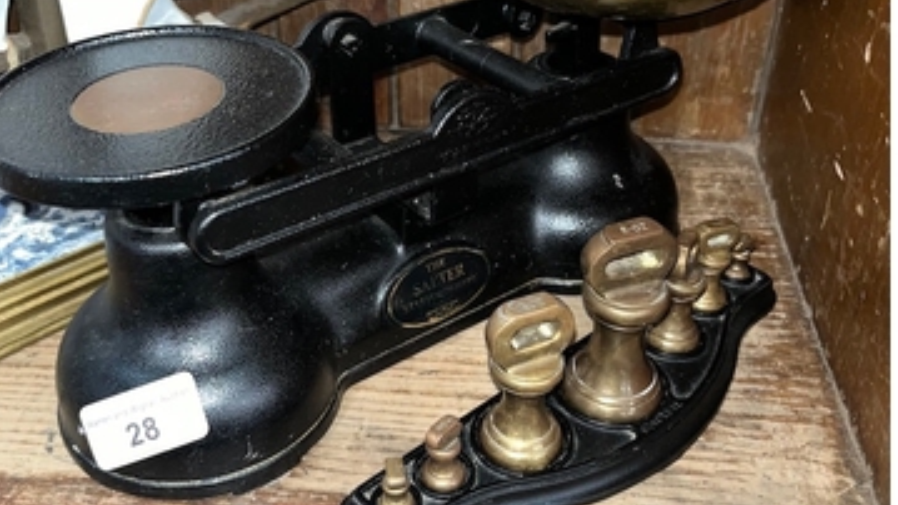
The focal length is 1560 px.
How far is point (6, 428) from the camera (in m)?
0.65
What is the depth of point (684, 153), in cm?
85.1
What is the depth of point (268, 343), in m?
0.61
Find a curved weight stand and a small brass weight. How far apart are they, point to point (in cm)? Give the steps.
Curved weight stand: at (576, 461), depth ≈ 60.9 cm
Small brass weight: at (621, 321), depth ≈ 59.7 cm
Offset across the image ≈ 5.8 cm
Depth offset = 60.9 - 59.7 = 1.2 cm
Total distance = √(offset across the image² + depth offset²) = √(5.8² + 1.2²) = 5.9 cm
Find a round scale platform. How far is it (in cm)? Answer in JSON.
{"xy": [143, 118], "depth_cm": 58.0}
